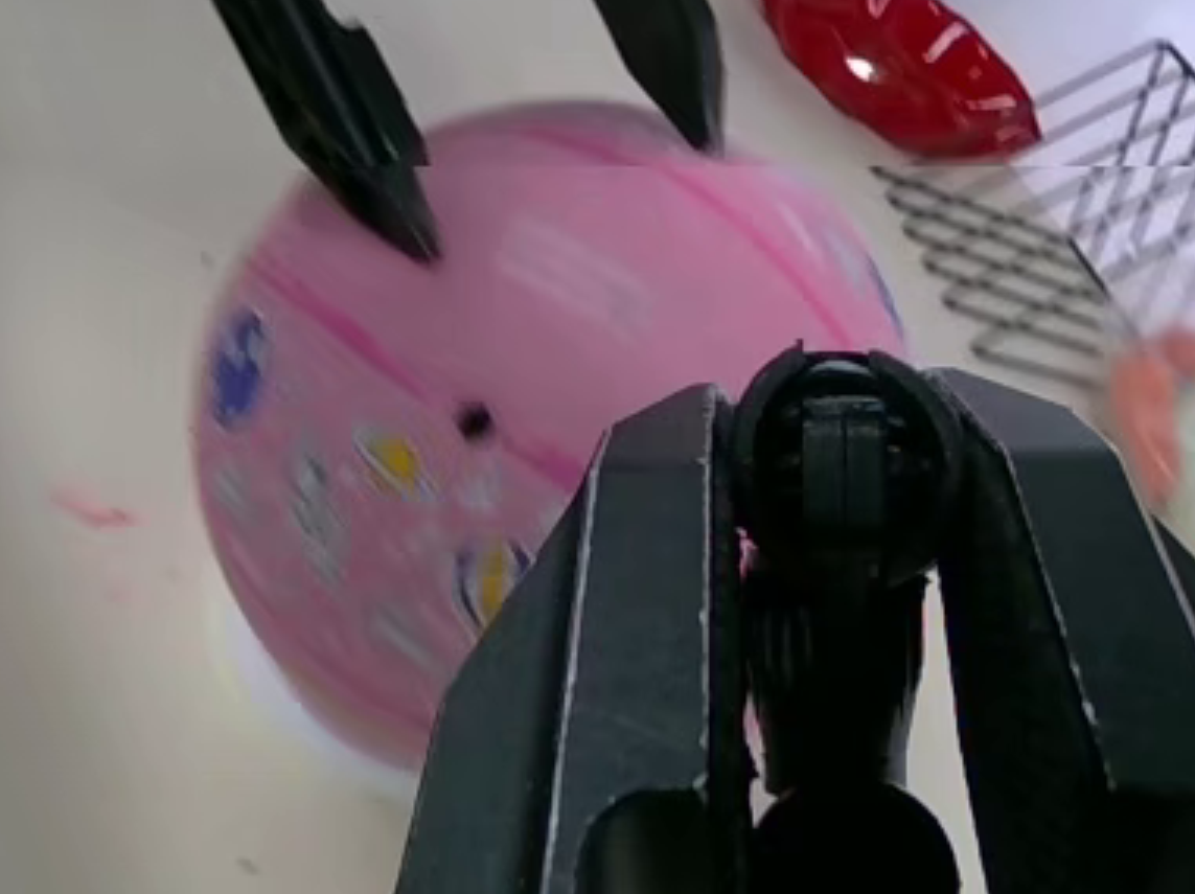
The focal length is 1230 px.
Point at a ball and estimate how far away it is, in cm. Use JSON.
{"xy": [406, 415], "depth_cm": 25.3}
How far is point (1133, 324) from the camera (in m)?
0.788
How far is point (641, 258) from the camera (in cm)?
25.2
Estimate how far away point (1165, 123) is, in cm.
89.4
